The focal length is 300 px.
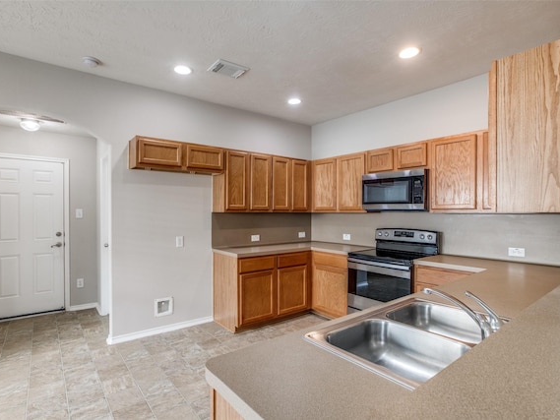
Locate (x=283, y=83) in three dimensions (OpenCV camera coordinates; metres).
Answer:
(0.04, -1.35, 3.22)

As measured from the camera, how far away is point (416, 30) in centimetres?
231

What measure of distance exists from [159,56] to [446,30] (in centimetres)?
233

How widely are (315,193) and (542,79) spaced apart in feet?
10.4

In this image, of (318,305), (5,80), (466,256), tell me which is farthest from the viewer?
(318,305)

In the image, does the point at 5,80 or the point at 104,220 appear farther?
the point at 104,220

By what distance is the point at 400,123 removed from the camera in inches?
148

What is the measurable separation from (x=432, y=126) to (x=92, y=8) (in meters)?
3.34

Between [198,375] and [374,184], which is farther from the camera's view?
[374,184]

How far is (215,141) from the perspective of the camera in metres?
3.80

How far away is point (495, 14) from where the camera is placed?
2.13m

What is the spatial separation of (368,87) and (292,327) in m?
2.91

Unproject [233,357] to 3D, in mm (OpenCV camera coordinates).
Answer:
(-158, 501, 1018)

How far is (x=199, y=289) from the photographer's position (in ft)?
12.2

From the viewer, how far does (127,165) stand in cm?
318

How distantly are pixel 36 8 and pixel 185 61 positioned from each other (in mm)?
1072

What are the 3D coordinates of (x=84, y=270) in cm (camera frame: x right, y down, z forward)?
(-290, 90, 435)

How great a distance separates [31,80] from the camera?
2.66 m

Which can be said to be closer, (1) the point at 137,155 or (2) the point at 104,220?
(1) the point at 137,155

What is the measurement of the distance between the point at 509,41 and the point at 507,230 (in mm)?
1661

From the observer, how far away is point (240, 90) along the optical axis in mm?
3405

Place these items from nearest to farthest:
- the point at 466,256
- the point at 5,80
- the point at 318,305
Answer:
the point at 5,80
the point at 466,256
the point at 318,305

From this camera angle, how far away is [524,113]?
1.49 meters
